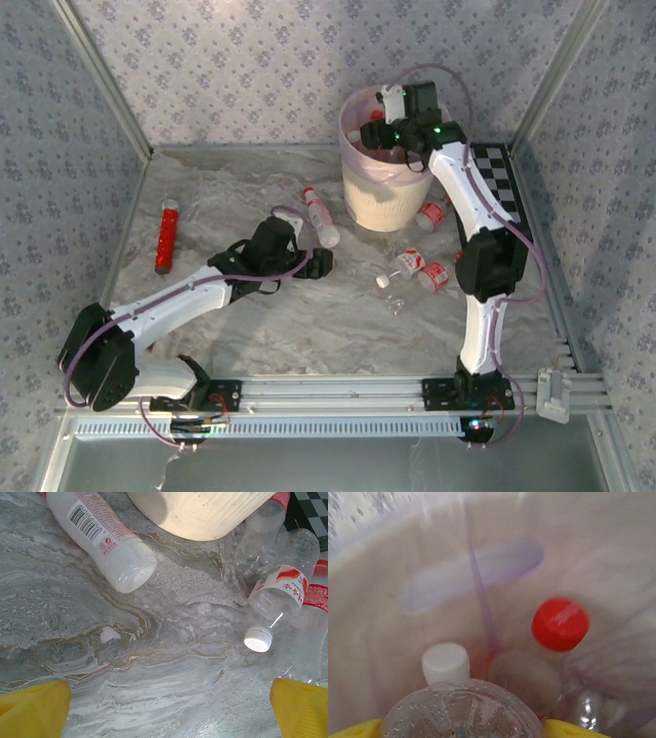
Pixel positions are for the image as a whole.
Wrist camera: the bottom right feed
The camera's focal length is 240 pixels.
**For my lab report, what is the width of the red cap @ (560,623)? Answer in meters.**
That'd be about 0.03 m.

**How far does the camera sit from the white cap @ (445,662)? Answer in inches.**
It's about 6 in away.

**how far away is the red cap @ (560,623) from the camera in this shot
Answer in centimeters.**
Close to 13 cm.

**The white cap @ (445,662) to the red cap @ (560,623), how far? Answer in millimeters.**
They're about 75 mm apart.

